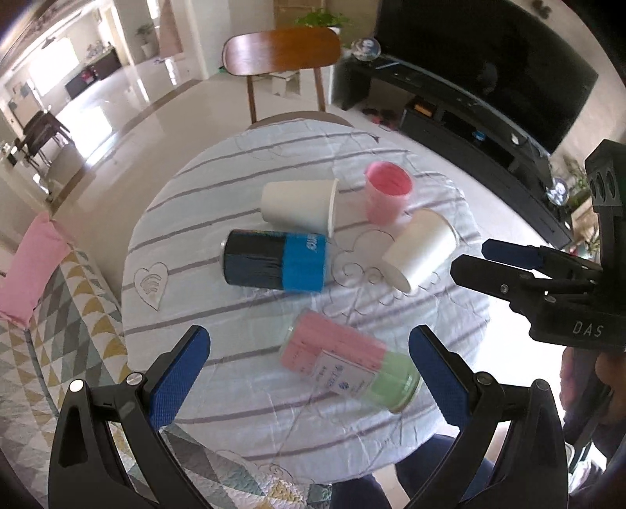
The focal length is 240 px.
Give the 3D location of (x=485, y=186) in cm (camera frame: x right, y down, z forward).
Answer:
(121.2, -48.1, 125.6)

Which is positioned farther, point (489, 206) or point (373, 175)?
point (489, 206)

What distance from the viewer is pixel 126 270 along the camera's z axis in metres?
0.29

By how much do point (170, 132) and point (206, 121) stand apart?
1.071ft

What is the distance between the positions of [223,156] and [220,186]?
0.07m

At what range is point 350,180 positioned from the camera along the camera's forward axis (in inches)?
13.66

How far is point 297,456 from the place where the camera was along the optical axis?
0.20 metres

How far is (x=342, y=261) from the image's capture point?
0.29 metres

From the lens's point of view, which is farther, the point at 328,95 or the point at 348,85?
the point at 328,95

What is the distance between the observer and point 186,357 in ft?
0.28

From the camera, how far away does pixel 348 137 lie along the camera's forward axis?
1.275 feet

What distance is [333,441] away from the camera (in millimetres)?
206

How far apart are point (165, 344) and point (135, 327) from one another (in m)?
0.06

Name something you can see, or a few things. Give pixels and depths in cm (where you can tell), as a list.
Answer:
- pink-and-green cup [348,366]: 18.9 cm
- pink cushion [27,266]
- pink cup [388,193]
- black-and-blue metal cup [276,260]: 23.5 cm
- white striped cloth [196,219]: 31.9 cm
- wooden chair [282,59]: 66.6 cm

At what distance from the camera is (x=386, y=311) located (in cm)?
26.9

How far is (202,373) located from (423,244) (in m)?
0.29

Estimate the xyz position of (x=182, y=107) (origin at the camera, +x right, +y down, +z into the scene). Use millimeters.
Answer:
(-1164, -1398, 1699)

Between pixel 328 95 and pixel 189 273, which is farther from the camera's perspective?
pixel 328 95
